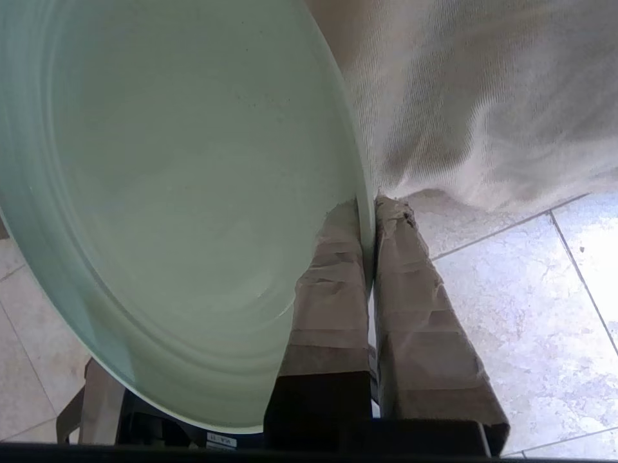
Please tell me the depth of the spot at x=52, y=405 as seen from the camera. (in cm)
About 98.6 cm.
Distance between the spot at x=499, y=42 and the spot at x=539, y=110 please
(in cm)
Estimated: 2.8 cm.
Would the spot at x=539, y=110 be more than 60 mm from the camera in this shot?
Yep.
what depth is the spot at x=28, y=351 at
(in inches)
Estimated at 38.8 in.
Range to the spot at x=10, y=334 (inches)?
It's 39.2 in away.
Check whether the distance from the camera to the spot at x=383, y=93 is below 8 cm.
Nope.
